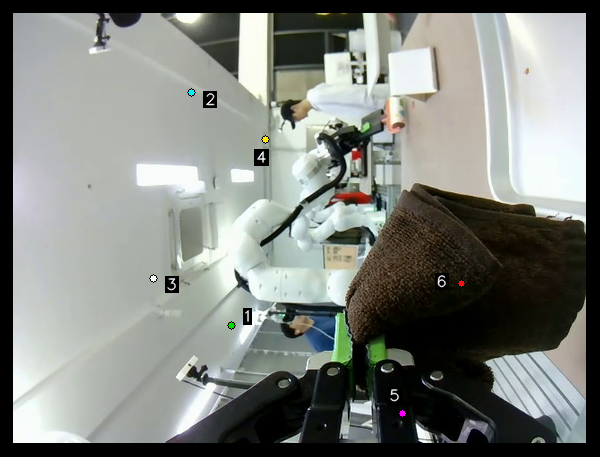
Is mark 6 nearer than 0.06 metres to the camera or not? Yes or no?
No
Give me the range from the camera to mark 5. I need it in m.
Approximately 0.08 metres
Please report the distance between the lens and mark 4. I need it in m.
Approximately 5.93 metres
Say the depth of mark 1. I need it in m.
Approximately 4.28 metres
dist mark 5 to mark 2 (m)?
Approximately 3.60 metres
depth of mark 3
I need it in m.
Approximately 2.55 metres
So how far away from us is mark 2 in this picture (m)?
Approximately 3.11 metres
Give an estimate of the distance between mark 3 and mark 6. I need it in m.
Approximately 2.77 metres
